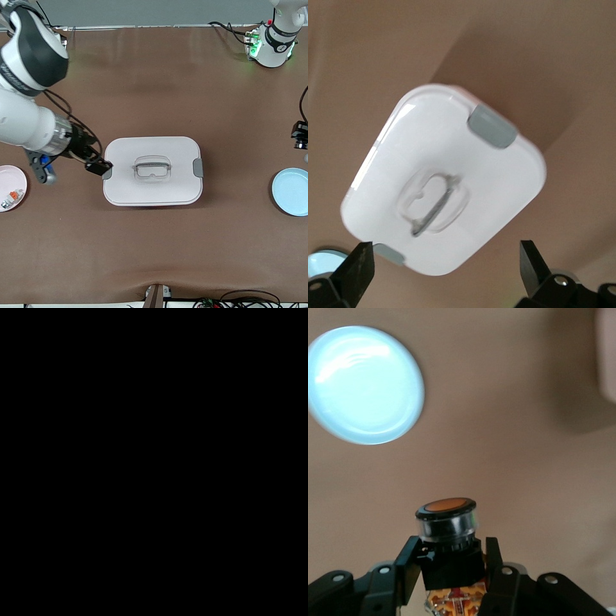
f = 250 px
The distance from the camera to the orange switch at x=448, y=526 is 12.8 cm.
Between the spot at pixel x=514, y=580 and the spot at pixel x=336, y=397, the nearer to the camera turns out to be the spot at pixel x=514, y=580.
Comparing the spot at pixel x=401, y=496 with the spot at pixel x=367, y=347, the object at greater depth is the spot at pixel x=401, y=496.
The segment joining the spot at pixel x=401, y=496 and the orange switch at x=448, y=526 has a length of 40.6 cm.
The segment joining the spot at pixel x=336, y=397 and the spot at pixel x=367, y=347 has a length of 9.7 cm.
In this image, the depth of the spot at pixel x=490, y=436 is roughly 47.7 cm.
